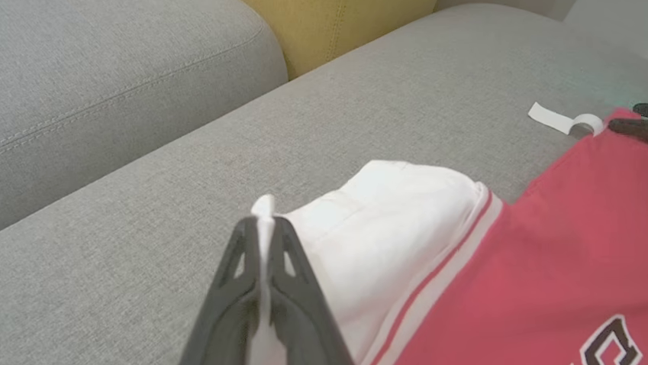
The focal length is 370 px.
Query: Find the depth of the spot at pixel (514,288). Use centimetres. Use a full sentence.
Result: The z-distance from the camera to the spot at pixel (514,288) is 21.3 centimetres.
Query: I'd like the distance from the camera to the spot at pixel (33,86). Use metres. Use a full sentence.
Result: The spot at pixel (33,86) has a depth from the camera of 0.308 metres.
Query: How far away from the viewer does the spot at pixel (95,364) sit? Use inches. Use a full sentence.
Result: The spot at pixel (95,364) appears at a camera distance of 5.9 inches.
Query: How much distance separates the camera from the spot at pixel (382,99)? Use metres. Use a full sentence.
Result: In this image, the depth of the spot at pixel (382,99) is roughly 0.335 metres.
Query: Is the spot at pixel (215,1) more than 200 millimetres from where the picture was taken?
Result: yes
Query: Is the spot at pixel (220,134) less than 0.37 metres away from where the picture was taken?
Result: yes
